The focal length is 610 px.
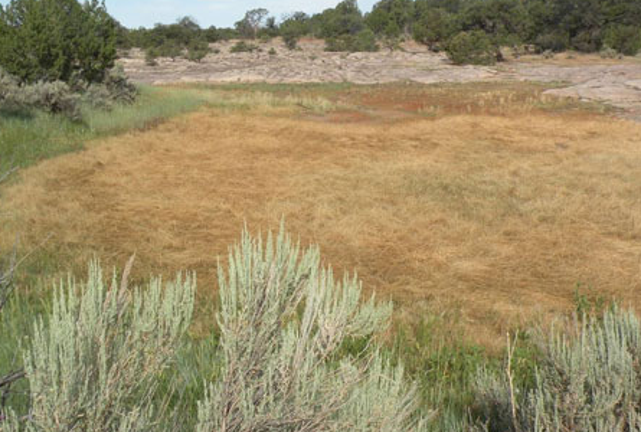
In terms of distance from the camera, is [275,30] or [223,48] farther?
[275,30]

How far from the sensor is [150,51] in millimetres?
41932

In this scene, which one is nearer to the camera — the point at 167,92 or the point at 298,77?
the point at 167,92

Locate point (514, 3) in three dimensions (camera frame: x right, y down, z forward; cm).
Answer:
(1590, -1737, 4849)

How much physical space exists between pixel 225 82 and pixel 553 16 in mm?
30971

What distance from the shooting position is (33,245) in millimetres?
6966

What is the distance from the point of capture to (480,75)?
1186 inches

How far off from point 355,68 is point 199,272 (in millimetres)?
29606

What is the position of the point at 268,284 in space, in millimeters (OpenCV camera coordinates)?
(-178, 235, 2137)

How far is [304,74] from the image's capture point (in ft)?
102

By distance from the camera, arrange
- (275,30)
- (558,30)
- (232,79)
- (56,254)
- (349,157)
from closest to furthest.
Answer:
(56,254)
(349,157)
(232,79)
(558,30)
(275,30)

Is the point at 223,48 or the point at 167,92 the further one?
the point at 223,48

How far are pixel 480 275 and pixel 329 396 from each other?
444cm

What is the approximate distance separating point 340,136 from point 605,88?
465 inches

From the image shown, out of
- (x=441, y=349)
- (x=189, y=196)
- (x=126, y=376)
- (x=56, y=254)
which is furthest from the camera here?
(x=189, y=196)

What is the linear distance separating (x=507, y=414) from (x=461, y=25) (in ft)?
163

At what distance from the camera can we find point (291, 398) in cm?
215

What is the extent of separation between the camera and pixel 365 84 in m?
28.1

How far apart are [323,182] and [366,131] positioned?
196 inches

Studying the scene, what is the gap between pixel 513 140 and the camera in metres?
12.9

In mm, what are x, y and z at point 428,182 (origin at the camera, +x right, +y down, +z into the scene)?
(1726, -541, 9657)

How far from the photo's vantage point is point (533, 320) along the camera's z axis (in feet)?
16.2

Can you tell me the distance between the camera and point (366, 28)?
57.1m
